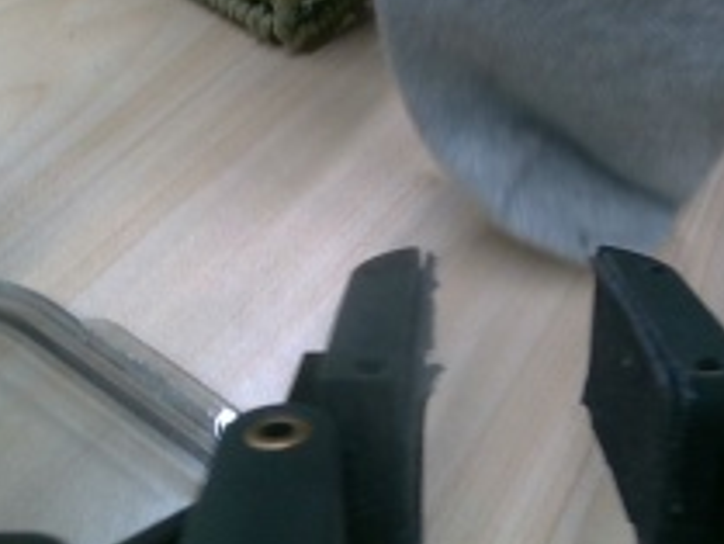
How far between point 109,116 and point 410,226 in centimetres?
7.5

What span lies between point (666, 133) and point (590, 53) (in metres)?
0.022

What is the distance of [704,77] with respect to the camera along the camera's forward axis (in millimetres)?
133

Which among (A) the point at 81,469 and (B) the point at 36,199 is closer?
(A) the point at 81,469

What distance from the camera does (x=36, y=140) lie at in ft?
0.575

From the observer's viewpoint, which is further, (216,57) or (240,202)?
(216,57)

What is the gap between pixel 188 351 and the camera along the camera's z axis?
15.1 centimetres

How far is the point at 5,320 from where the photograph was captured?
14.9cm

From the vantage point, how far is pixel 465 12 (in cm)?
13.5

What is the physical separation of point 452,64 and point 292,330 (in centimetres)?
6.2

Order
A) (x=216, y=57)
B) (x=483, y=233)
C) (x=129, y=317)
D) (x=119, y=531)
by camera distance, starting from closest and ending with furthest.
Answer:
(x=119, y=531)
(x=129, y=317)
(x=483, y=233)
(x=216, y=57)

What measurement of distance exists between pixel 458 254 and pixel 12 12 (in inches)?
5.06

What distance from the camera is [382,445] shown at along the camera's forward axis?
70 millimetres

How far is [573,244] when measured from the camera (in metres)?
0.163

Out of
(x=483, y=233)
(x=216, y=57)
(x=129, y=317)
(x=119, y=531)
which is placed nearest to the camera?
(x=119, y=531)

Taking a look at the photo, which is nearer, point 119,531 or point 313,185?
point 119,531

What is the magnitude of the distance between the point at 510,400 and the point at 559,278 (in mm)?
34

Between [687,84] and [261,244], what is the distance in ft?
0.305

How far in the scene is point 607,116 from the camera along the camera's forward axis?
141mm

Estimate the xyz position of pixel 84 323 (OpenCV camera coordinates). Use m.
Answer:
(-0.053, 0.010, 0.151)

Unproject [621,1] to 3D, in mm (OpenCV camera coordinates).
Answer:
(47, -49, 130)

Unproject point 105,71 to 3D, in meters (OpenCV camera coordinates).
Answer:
(-0.062, -0.049, 0.189)

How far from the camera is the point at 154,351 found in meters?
0.150
